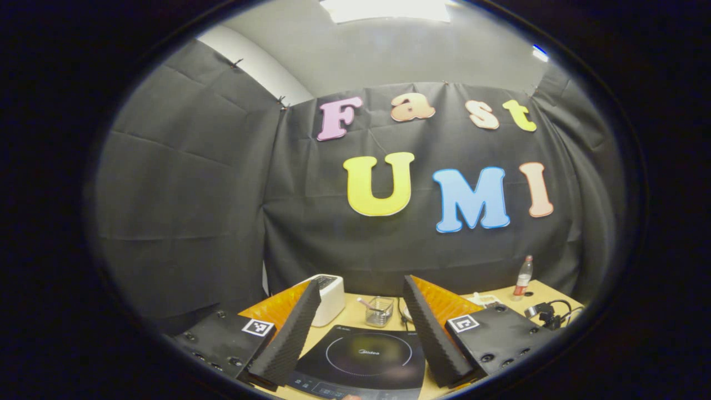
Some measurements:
Q: From the viewpoint of this shot, is the spot at pixel <296, 192> under 200 cm away? (yes/no)
A: Yes
Q: Depth estimate for the spot at pixel <326, 77>, please. Use a full sentence.
A: The photo places the spot at pixel <326, 77> at a depth of 213.6 cm.
Q: Not the pixel distance, the real one: how far is the spot at pixel <326, 77> from the spot at pixel <437, 270>? Use a full sentence.
A: The real-world distance between the spot at pixel <326, 77> and the spot at pixel <437, 270> is approximately 309.5 cm.
Q: Tell which is farther away: the spot at pixel <269, 95> or the spot at pixel <385, 281>. Use a full sentence.
A: Out of the spot at pixel <269, 95> and the spot at pixel <385, 281>, the one further from the camera is the spot at pixel <269, 95>.
Q: Is the spot at pixel <496, 241> in excess of 38 cm from the lens? (yes/no)
A: Yes
Q: Work out how far the spot at pixel <478, 147> is from the camera's viewpoint. Use a full sentence.
A: From the viewpoint of this photo, the spot at pixel <478, 147> is 72.3 cm away.
Q: From the camera, how far is the spot at pixel <437, 270>? Use a full sentence.
A: The camera sees the spot at pixel <437, 270> at a depth of 68.4 cm.
Q: Not the pixel distance, the real one: how far is the spot at pixel <296, 192> from the spot at pixel <385, 281>? Use a full sentence.
A: Measured point to point, the spot at pixel <296, 192> and the spot at pixel <385, 281> are 70.4 cm apart.
